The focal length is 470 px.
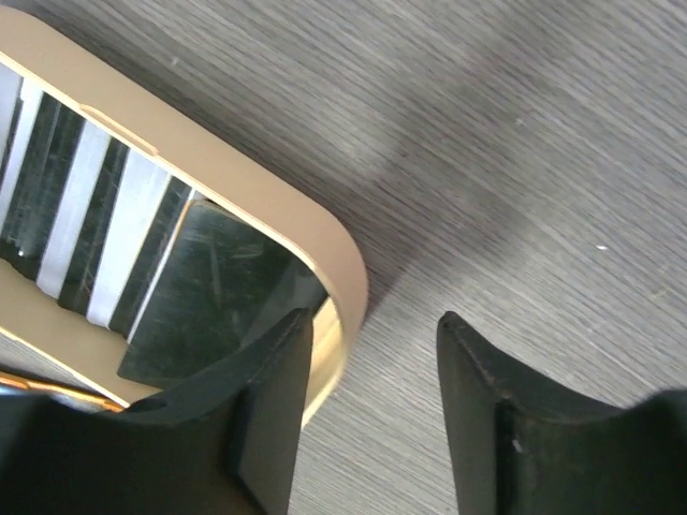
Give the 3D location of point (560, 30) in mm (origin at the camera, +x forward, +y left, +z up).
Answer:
(134, -65, 68)

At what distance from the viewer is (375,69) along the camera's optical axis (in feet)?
0.500

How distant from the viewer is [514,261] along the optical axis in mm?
166

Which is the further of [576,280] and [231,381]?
[576,280]

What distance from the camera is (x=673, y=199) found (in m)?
0.143

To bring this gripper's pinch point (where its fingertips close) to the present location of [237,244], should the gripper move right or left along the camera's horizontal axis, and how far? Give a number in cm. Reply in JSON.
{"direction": "left", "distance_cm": 4.4}

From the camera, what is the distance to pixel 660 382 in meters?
0.169

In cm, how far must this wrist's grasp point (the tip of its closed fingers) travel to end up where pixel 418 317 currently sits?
4.2

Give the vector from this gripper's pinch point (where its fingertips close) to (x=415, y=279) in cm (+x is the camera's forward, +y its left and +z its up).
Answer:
(3.0, -1.9, 1.1)

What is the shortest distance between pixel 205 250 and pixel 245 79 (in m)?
0.061

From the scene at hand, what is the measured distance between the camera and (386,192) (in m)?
0.168

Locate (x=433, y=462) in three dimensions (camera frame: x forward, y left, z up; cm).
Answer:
(21.4, -4.2, -9.7)

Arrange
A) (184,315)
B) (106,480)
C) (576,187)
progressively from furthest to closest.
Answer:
(184,315) > (576,187) > (106,480)

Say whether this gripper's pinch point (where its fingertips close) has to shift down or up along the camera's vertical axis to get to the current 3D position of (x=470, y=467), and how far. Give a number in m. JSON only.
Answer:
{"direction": "down", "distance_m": 0.023}

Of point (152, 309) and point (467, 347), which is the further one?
point (152, 309)

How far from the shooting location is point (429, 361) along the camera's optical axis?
0.630ft

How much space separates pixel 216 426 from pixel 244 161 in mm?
109

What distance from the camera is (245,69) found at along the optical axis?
16.4 centimetres

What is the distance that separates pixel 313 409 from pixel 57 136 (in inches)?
4.96

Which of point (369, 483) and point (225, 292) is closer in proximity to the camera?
point (225, 292)

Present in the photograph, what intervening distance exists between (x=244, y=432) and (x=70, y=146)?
0.132 meters

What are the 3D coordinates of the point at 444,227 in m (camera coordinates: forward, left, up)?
(0.168, -0.037, 0.011)

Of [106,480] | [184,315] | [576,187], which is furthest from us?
[184,315]

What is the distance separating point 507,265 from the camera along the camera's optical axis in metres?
0.167

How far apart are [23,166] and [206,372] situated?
0.129 metres

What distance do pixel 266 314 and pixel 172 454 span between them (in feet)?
0.376

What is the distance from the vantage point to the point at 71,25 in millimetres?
173
